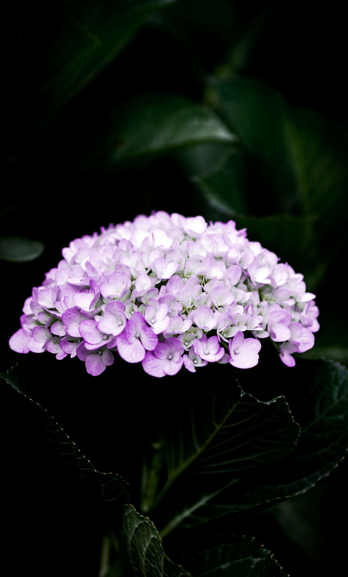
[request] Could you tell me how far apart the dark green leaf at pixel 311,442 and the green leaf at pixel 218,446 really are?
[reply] 57 mm
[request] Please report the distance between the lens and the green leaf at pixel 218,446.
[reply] 352 mm
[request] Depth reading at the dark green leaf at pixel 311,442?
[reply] 371 mm
